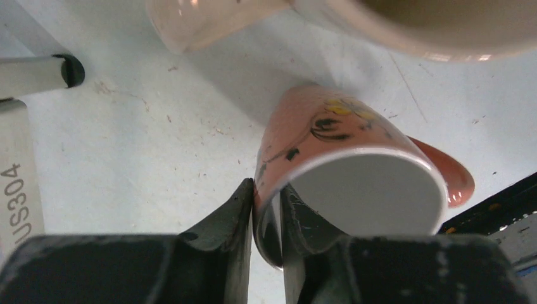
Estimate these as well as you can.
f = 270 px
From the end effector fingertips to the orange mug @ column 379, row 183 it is 2.4 in.
